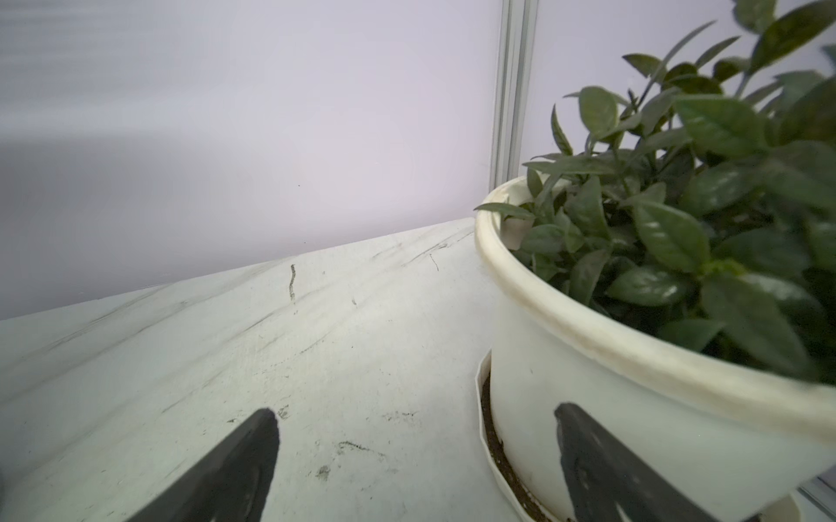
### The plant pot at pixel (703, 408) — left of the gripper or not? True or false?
False

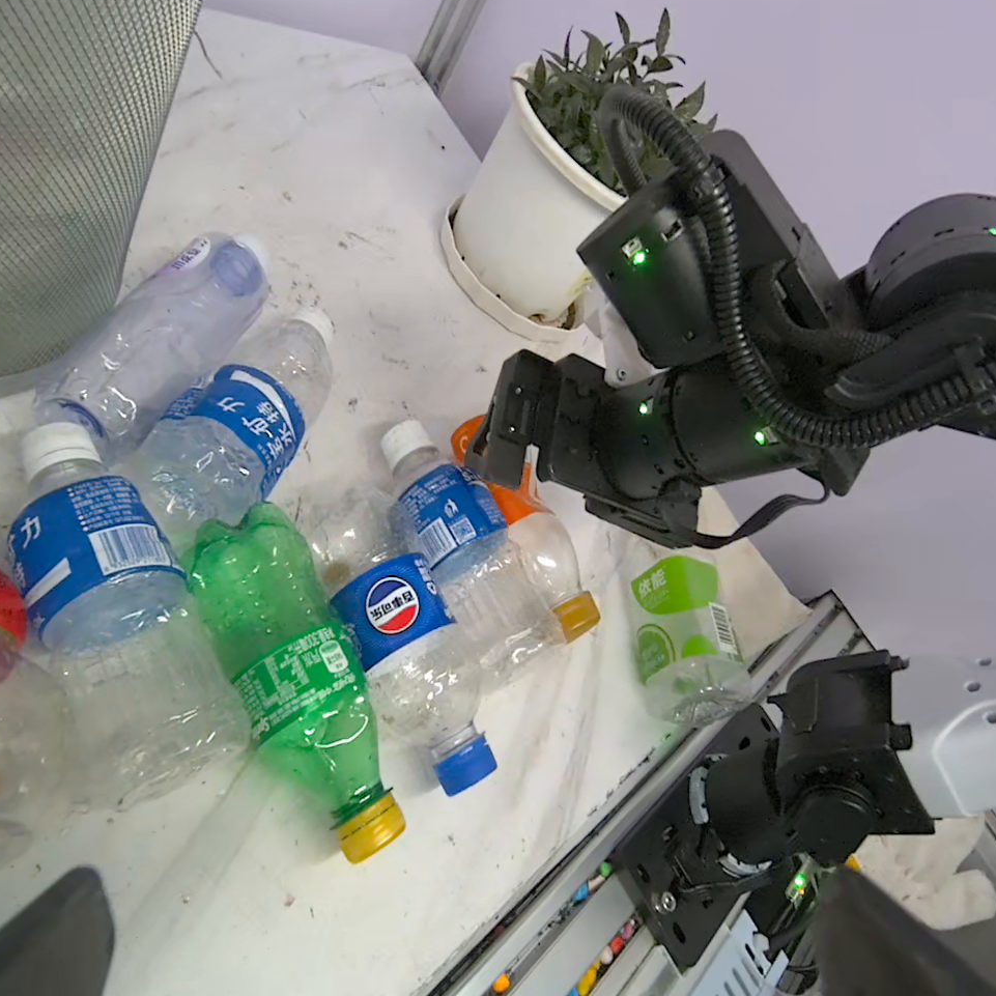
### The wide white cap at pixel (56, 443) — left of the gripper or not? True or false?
True

